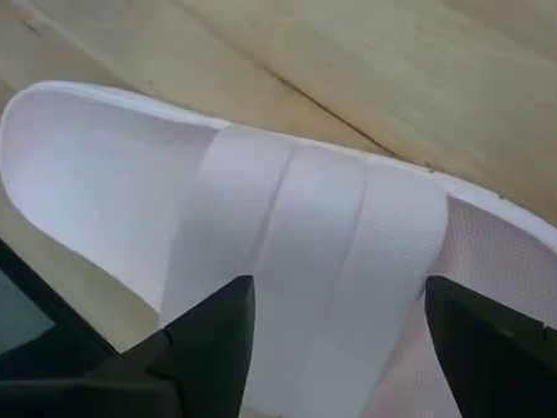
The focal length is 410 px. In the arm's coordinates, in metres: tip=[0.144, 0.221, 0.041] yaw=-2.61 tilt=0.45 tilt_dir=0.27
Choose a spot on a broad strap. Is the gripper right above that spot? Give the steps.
Broad strap: at (314, 238)
Going straight down, the gripper lands at: (370, 274)
Gap right in the image ≈ -0.016 m
Gap up in the image ≈ 0.010 m
Image right, in the arm's axes = (cos(yaw), sin(yaw)) = (cos(-2.61), sin(-2.61)) = (-0.862, -0.507)
Image up, in the arm's axes = (-sin(yaw), cos(yaw)) = (0.507, -0.862)
Move = gap right * image right + gap up * image up = -0.016 * (-0.862, -0.507) + 0.010 * (0.507, -0.862) = (0.019, -0.001) m
Goal = tip + move = (0.144, 0.221) + (0.019, -0.001) = (0.163, 0.220) m
Length of the move = sqrt(0.019^2 + (-0.001)^2) = 0.019 m
Lined up (within 0.02 m)? 0.019 < 0.02, so yes
